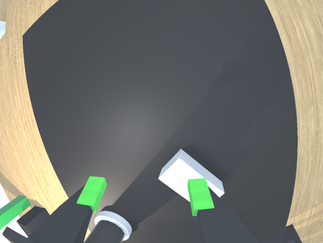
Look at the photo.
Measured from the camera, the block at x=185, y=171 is 205 millimeters away.
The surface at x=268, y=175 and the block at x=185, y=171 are 151 millimeters apart.
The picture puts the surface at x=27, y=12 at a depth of 1055 millimeters.
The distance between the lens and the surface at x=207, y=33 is 190 millimeters.
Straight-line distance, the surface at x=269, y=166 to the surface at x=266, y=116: 85 millimeters.
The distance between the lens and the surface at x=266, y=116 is 197 millimeters.
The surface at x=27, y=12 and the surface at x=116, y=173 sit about 2198 millimeters from each other.
